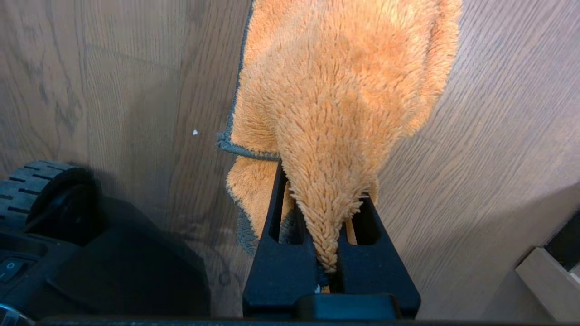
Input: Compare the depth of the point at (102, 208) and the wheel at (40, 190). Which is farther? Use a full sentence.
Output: In terms of distance to the camera, between the point at (102, 208) and the wheel at (40, 190) the larger belongs to the point at (102, 208).
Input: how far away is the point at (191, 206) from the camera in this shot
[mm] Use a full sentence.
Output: Looking through the camera, the point at (191, 206) is about 474 millimetres away.
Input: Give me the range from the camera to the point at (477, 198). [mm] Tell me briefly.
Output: The point at (477, 198) sits 449 millimetres from the camera.
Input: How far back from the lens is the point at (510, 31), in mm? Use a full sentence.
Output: Looking through the camera, the point at (510, 31) is about 346 millimetres away.
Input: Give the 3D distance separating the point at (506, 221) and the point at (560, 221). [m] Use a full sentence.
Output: The Euclidean distance from the point at (506, 221) to the point at (560, 221) measures 0.088 metres.
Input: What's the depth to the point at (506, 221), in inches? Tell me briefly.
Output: The depth of the point at (506, 221) is 18.3 inches.
